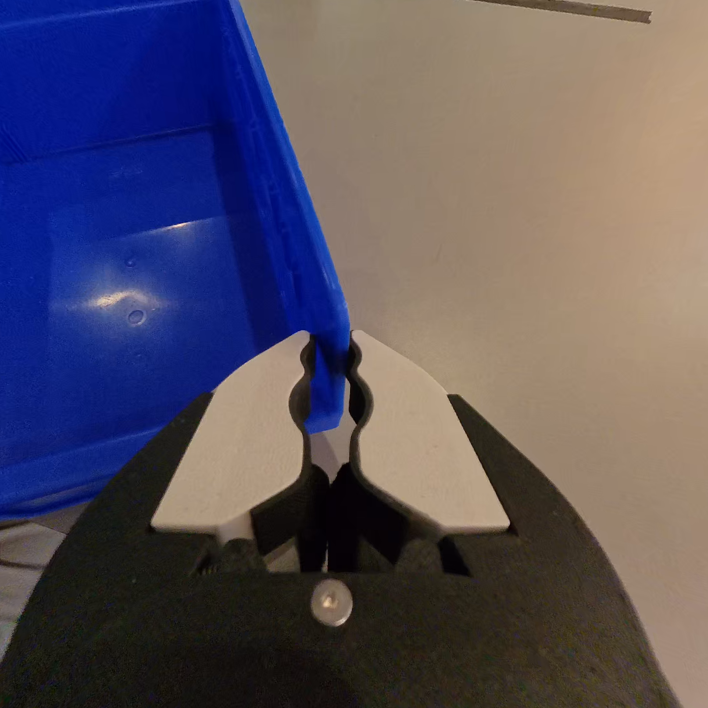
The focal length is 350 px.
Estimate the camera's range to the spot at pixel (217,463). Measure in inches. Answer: It's 2.9 inches away.
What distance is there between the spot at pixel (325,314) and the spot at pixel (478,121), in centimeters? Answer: About 28.7 centimeters apart.
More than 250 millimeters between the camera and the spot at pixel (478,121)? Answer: yes
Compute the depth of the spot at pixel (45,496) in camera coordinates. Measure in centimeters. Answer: Estimated at 12.3 centimeters.
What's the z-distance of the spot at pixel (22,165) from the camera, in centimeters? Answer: 25.8 centimeters from the camera.
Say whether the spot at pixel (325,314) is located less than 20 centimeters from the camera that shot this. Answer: yes
